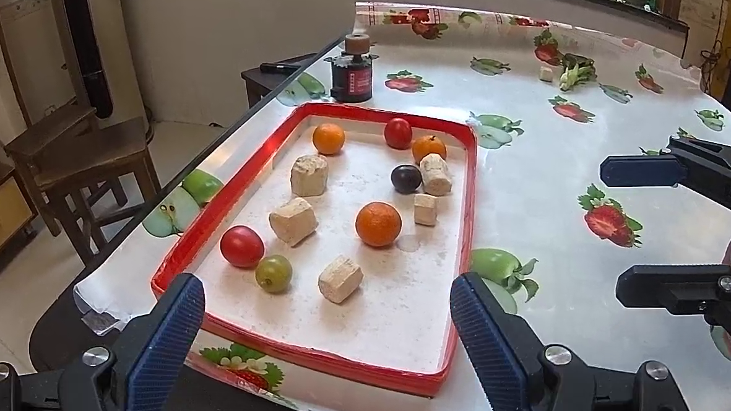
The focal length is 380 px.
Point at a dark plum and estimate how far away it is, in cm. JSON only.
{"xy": [405, 179], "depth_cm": 34.5}
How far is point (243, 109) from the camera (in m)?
1.992
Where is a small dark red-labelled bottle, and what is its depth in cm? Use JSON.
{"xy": [351, 75], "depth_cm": 50.3}
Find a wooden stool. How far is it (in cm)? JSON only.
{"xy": [85, 155], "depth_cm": 101.9}
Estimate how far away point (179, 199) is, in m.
0.333
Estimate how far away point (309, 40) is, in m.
1.643
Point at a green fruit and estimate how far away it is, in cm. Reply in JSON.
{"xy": [273, 274], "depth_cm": 25.5}
